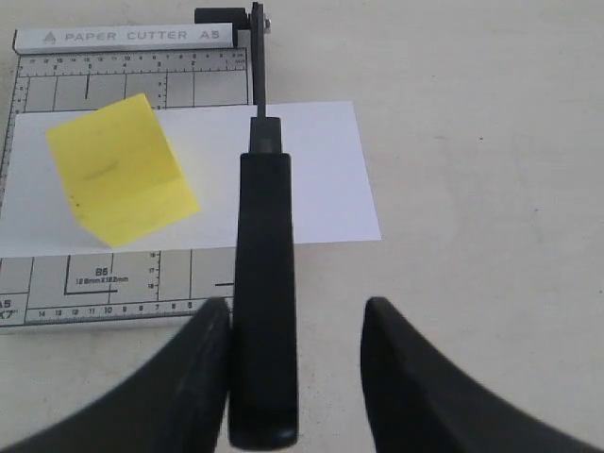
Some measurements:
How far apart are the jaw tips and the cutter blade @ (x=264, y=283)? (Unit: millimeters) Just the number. 16
